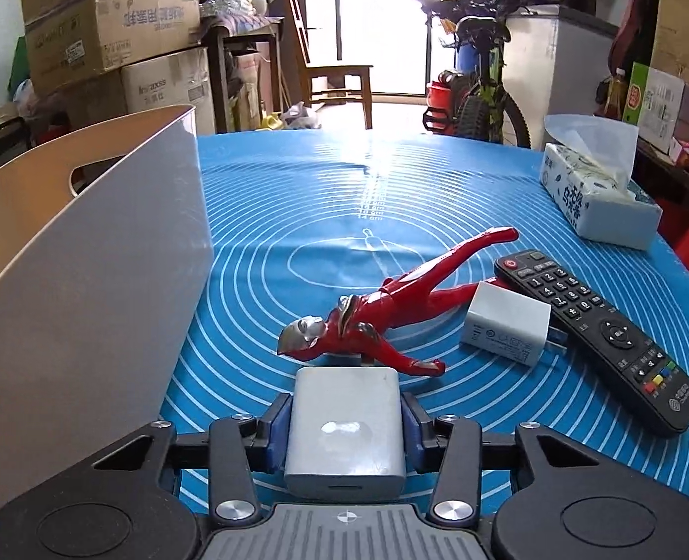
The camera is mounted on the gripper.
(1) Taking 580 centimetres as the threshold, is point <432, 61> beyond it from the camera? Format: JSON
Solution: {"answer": false}
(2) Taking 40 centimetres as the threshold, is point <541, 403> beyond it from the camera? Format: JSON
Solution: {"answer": false}
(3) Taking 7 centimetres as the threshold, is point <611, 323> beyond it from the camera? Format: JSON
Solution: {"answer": true}
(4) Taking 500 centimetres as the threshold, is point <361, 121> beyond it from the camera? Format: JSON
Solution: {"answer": false}
